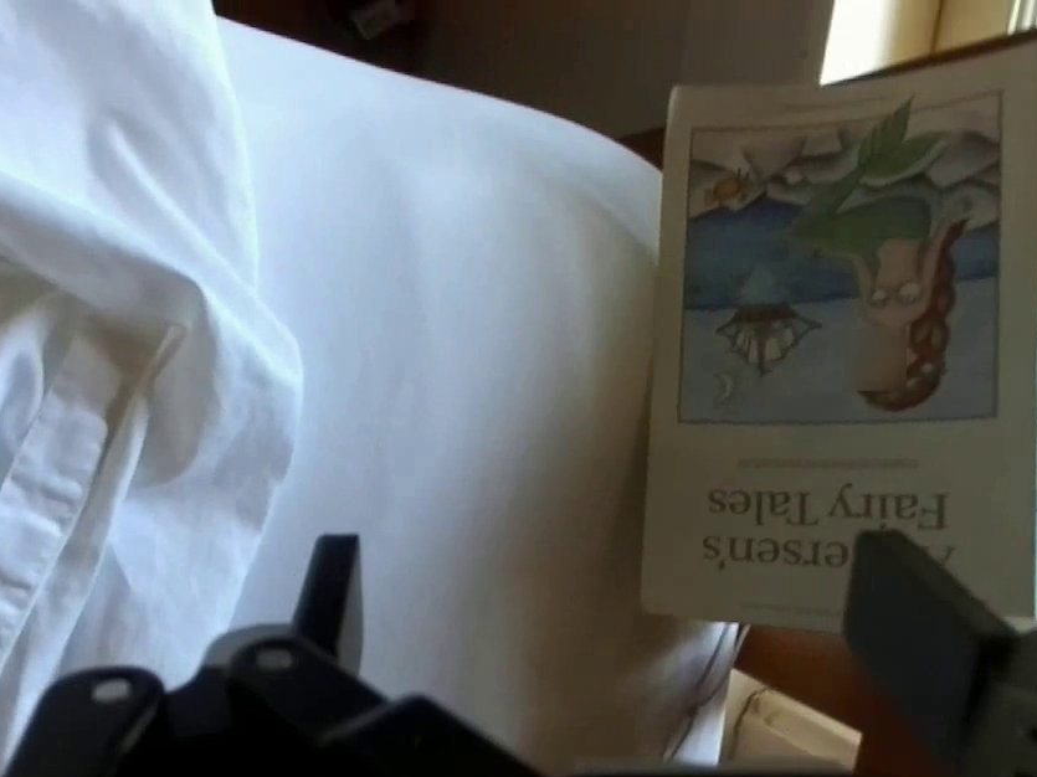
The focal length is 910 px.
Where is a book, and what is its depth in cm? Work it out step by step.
Location: (838, 286)
Edge pixels: (838, 632), (870, 81)
Apparent span = √((870 - 838)² + (632 - 81)²) = 552 px
True span ≈ 19.7 cm
Distance from the camera = focal length · true span / apparent span = 910 · 19.7 / 552 = 32.5 cm
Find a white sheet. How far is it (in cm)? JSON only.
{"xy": [14, 312], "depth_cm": 23.3}
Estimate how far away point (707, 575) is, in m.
0.332
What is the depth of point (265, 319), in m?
0.254
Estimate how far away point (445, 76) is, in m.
1.047
